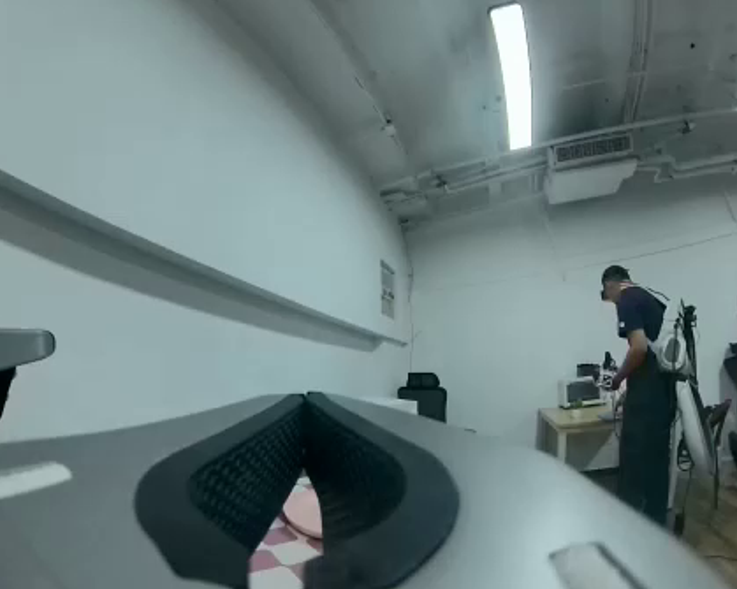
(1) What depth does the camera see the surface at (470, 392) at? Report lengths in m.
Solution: Looks like 2.757 metres.
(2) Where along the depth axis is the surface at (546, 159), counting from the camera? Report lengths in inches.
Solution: Its depth is about 91.4 inches.
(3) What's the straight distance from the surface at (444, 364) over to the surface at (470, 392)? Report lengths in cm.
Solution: approx 40.6 centimetres
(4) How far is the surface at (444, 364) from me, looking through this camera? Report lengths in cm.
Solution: Somewhere near 294.4 centimetres.
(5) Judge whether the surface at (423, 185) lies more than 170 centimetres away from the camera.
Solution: Yes.
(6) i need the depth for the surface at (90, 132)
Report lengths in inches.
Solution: It's about 17.5 inches away.
